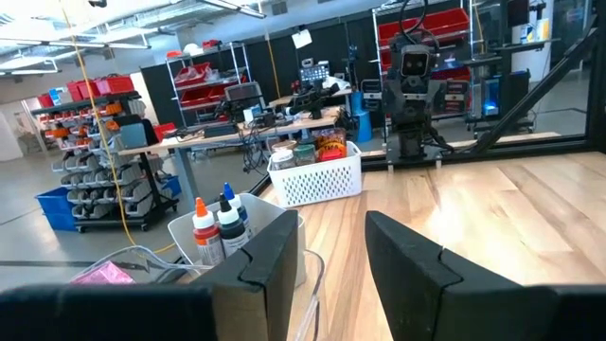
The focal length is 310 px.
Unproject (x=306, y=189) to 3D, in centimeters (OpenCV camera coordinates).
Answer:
(0.2, 3.4, 62.0)

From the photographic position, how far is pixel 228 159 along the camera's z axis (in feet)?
15.10

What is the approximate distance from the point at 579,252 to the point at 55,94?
11.787 feet

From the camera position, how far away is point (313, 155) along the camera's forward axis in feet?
2.12

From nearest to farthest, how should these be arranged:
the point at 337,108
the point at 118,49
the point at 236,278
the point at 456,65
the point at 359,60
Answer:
the point at 236,278
the point at 337,108
the point at 456,65
the point at 359,60
the point at 118,49

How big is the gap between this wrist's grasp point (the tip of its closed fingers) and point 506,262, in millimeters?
354

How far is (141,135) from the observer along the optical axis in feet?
8.00

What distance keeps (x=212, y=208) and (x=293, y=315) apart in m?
0.24

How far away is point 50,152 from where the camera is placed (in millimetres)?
5045

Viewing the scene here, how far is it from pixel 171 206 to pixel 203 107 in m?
2.28

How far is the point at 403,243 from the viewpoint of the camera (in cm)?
7.7

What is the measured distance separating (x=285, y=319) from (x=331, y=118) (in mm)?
2081

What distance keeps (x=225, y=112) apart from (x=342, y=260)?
8.392ft

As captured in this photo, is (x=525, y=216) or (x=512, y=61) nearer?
(x=525, y=216)

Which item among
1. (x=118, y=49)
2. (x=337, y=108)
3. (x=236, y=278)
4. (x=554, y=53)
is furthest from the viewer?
(x=118, y=49)

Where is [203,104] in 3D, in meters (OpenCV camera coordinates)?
(-1.655, -1.108, 4.946)

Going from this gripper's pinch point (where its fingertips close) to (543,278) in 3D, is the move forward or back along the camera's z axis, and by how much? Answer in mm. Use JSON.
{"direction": "forward", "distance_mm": 221}

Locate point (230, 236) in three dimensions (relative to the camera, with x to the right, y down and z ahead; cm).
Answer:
(-10.4, 8.7, 42.4)

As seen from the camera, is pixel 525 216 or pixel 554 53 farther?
pixel 554 53

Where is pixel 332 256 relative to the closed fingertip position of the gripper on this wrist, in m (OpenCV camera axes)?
(0.029, 0.101, 0.334)

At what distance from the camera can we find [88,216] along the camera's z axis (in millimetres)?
3004

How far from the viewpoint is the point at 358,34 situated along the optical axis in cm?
435.3

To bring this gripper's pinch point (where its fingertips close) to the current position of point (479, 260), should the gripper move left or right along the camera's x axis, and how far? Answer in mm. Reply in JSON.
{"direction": "right", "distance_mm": 206}

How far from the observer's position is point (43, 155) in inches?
197.01

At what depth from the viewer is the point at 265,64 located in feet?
15.70

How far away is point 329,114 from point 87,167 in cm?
225.6
